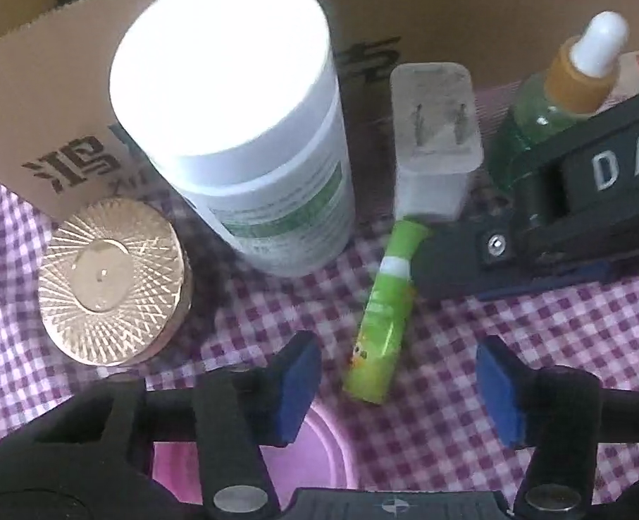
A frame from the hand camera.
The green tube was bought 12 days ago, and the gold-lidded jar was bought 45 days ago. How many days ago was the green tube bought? The green tube was bought 12 days ago.
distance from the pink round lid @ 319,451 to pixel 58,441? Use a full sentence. Measured point to point, the pink round lid @ 319,451 and pixel 58,441 are 10.5 cm apart.
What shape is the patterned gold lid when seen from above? Round, like a disc
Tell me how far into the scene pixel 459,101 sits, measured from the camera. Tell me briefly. Pixel 459,101 is at a depth of 15.4 cm.
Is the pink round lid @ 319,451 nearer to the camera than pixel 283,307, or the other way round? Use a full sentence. Of the pink round lid @ 319,451 and pixel 283,307, the one nearer the lens is the pink round lid @ 319,451.
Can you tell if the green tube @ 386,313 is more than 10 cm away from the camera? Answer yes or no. yes
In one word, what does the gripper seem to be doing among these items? Grasping
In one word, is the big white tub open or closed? Closed
